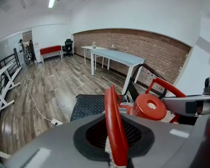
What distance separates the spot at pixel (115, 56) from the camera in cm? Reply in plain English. 111.2 cm from the camera.
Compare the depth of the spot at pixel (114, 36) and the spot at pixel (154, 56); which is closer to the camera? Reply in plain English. Looks like the spot at pixel (154, 56).
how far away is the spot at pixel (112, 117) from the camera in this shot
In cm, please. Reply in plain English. It's about 7.6 cm away.
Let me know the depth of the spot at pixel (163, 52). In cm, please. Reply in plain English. Its depth is about 95.9 cm.
